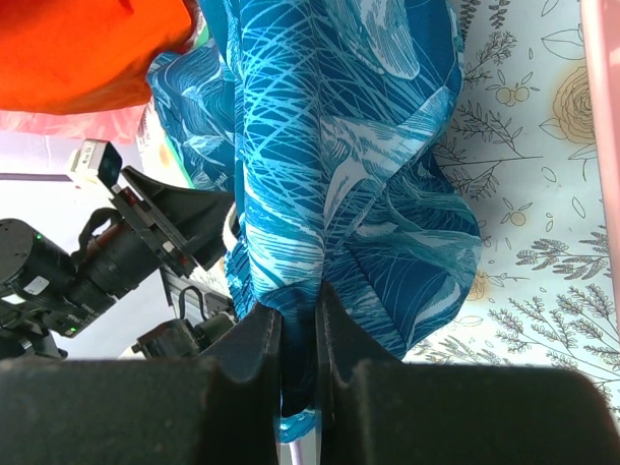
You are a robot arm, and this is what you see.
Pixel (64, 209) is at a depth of 0.709 m.
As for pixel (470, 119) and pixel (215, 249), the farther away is pixel (215, 249).
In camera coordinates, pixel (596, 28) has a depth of 0.135 m.
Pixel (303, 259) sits 0.109 m from the camera.
